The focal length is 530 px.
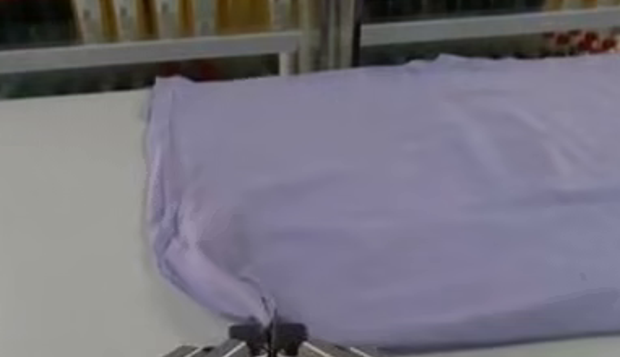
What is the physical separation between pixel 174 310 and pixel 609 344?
201 millimetres

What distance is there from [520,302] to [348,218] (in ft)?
0.353

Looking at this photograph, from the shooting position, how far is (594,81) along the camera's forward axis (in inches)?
22.08

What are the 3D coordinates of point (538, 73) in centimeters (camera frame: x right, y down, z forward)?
(22.8, -10.5, 57.8)

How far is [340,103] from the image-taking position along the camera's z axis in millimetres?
500

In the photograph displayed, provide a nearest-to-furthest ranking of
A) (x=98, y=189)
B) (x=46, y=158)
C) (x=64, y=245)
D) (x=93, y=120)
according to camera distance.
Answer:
(x=64, y=245)
(x=98, y=189)
(x=46, y=158)
(x=93, y=120)

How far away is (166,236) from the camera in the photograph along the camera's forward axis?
0.308m

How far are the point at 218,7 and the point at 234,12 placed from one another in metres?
0.033

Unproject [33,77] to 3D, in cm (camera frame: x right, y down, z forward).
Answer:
(-64.7, -23.9, 117.9)

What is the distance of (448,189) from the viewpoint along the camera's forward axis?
371 millimetres

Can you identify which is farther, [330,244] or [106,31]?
[106,31]

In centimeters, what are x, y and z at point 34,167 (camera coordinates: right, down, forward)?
(-20.7, -0.8, 37.8)

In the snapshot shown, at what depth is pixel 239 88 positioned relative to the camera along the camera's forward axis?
53.0 cm

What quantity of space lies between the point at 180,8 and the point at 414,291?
2.878ft

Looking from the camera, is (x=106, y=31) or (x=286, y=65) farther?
(x=286, y=65)

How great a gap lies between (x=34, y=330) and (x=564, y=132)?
0.410 meters

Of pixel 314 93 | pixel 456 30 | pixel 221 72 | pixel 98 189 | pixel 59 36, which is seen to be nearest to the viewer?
pixel 98 189

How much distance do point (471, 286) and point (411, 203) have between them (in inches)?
3.21

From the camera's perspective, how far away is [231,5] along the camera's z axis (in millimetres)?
1041

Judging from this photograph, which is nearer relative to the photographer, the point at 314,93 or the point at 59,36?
the point at 314,93

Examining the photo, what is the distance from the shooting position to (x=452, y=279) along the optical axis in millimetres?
290

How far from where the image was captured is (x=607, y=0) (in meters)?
1.222

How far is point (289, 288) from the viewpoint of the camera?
0.920 feet
